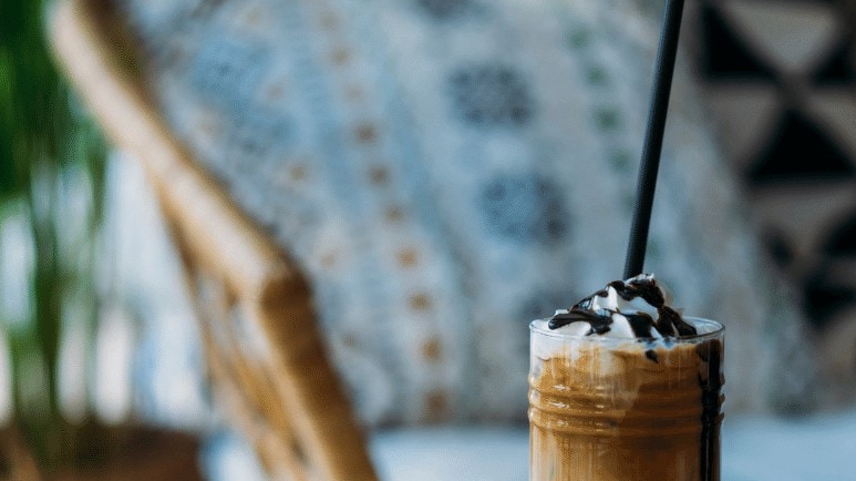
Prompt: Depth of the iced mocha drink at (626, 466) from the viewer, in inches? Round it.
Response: 33 inches.

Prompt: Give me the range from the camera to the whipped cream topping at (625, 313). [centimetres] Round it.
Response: 85 centimetres.

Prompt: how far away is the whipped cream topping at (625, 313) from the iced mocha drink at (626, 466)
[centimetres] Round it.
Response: 6 centimetres.

